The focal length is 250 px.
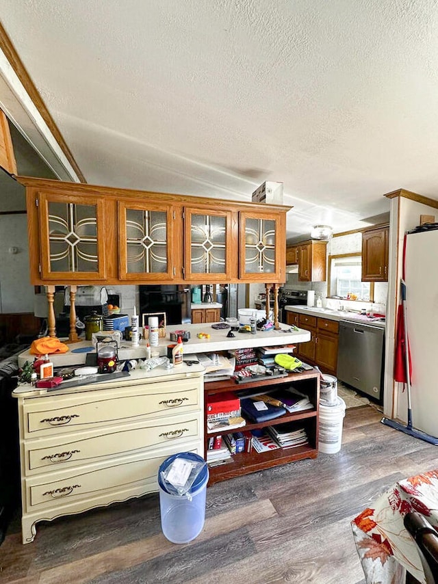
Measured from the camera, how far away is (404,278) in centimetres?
264

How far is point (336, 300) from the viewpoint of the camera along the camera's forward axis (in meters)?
4.45

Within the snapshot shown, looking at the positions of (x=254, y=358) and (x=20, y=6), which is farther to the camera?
(x=254, y=358)

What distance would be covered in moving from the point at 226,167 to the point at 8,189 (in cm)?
239

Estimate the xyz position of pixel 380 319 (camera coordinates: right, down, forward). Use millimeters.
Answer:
(2135, 366, 3283)

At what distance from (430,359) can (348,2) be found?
2788mm

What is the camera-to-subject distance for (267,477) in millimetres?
1940

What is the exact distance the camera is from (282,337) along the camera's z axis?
218 cm

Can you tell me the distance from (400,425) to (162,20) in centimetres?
363

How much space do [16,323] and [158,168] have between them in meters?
2.67

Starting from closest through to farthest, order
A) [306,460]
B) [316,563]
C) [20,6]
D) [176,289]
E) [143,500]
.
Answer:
1. [20,6]
2. [316,563]
3. [143,500]
4. [306,460]
5. [176,289]

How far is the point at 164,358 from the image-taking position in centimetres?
179

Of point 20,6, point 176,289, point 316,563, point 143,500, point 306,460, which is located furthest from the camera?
point 176,289

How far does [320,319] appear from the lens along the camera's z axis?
13.1 ft

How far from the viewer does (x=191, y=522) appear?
1472 millimetres

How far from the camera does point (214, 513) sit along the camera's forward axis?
1634 mm

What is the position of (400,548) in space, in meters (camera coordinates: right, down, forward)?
(0.59, 0.83, 0.81)

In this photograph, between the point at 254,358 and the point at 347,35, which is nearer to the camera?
the point at 347,35

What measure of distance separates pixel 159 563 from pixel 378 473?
171cm

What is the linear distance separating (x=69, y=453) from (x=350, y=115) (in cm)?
261

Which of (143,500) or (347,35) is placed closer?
(347,35)

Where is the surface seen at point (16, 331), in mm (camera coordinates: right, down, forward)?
(-2592, 504, 3189)

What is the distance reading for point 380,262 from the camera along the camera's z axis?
10.5 ft
